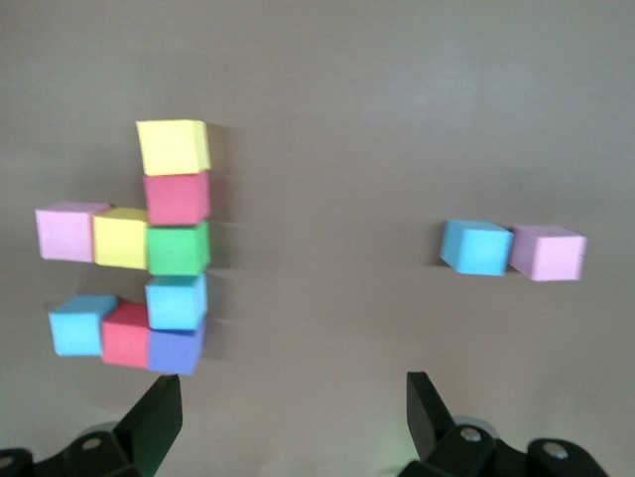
**Question:** From where the camera stands, is the spot at (x=148, y=42) or the spot at (x=193, y=392) closer?
**Answer:** spot at (x=148, y=42)

**Question:** Tell me the distance from the viewpoint to the blue block near (x=476, y=247). Measure in millimetres.
**Answer:** 495

**Question:** What's the distance to the pink block near (x=548, y=253) from the camera position (millimetres)?
**Answer:** 500

**Question:** How far away from the viewer does the spot at (x=170, y=334) sit (millimetres)?
**Answer:** 502

